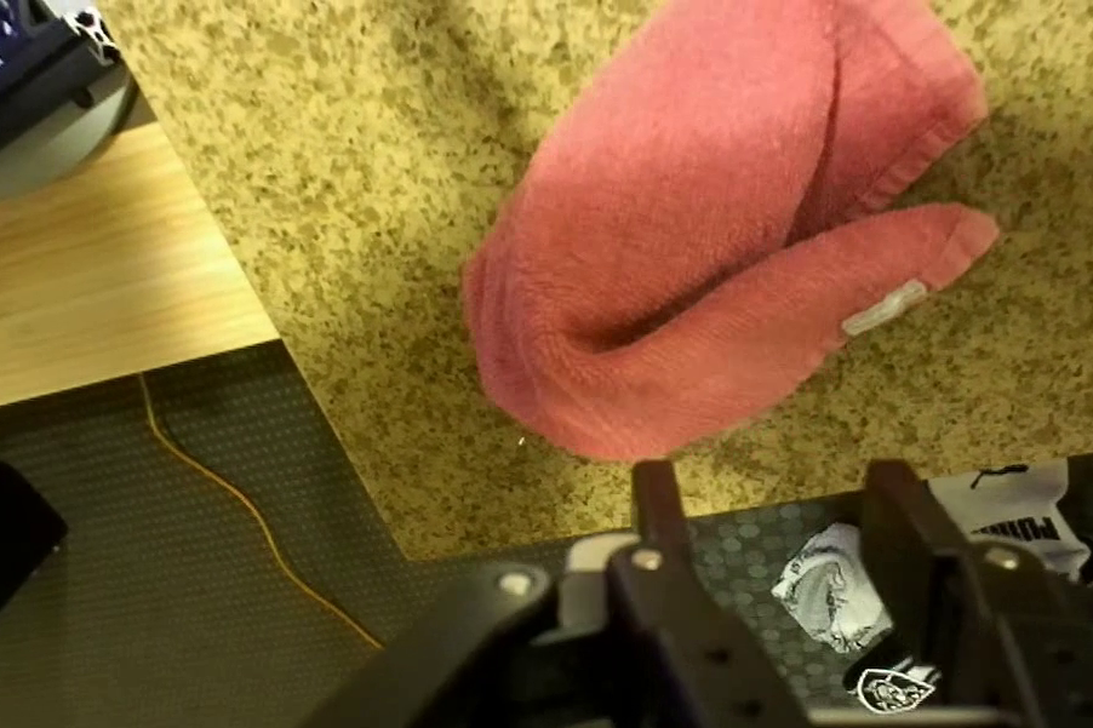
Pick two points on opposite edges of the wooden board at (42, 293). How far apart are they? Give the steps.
Physical size ~ 11.7 cm
Edges: (2, 202), (82, 384)
Apparent size = sqrt((82 - 2)**2 + (384 - 202)**2) = 199 px
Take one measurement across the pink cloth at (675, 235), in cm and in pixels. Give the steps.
Physical size ~ 17.7 cm
Edges: (480, 371), (951, 43)
Apparent size = sqrt((951 - 480)**2 + (371 - 43)**2) = 574 px
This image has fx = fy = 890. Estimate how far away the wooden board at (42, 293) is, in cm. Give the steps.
Distance from the camera = focal length * physical size / apparent size = 890 * 11.7 / 199 = 52.3 cm
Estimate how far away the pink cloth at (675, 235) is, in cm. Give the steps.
Distance from the camera = focal length * physical size / apparent size = 890 * 17.7 / 574 = 27.4 cm
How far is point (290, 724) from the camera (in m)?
2.012
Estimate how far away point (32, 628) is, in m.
1.922
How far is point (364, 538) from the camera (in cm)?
165.9
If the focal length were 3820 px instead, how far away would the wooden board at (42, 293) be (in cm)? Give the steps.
Distance from the camera = focal length * physical size / apparent size = 3820 * 11.7 / 199 = 224.6 cm
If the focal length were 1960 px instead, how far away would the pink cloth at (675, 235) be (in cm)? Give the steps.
Distance from the camera = focal length * physical size / apparent size = 1960 * 17.7 / 574 = 60.4 cm
